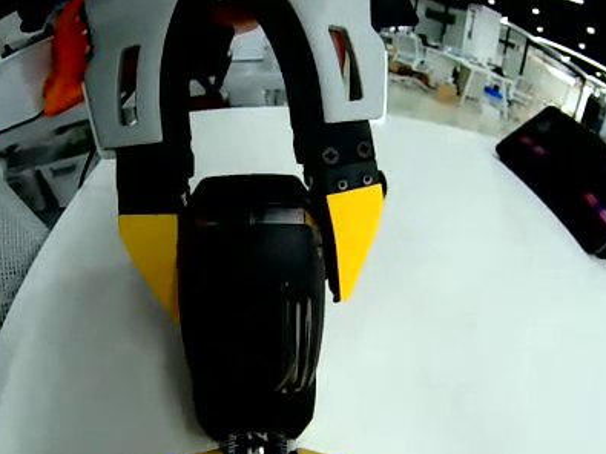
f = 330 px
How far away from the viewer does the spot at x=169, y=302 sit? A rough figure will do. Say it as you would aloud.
four inches
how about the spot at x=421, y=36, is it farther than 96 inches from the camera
yes
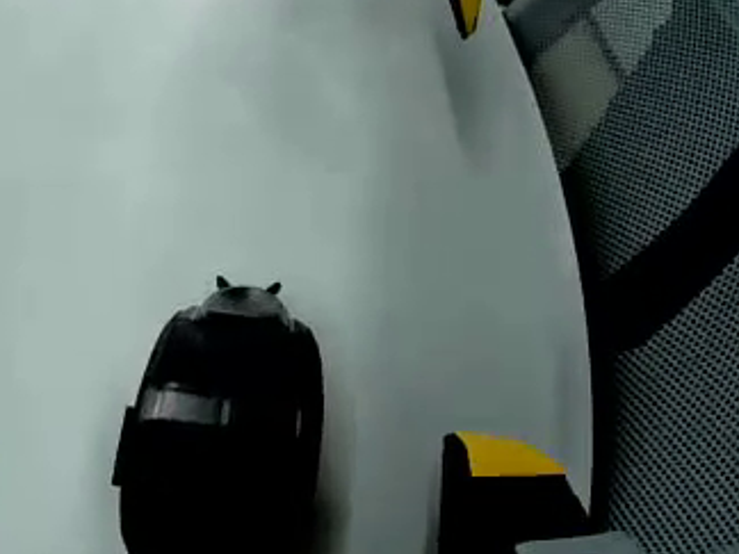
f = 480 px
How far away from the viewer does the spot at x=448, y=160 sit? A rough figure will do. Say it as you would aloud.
ten inches
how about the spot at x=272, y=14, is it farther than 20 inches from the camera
no
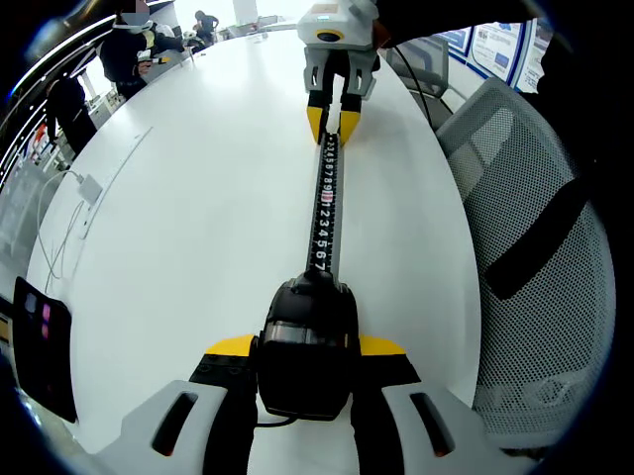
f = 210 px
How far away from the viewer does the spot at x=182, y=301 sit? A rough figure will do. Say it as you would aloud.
seven inches
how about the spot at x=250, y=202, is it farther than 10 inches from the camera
no
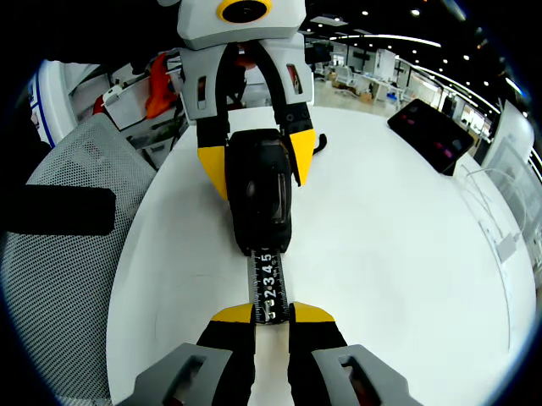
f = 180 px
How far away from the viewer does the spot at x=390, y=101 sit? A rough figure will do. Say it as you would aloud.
one hundred five inches
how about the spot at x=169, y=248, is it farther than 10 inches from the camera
no
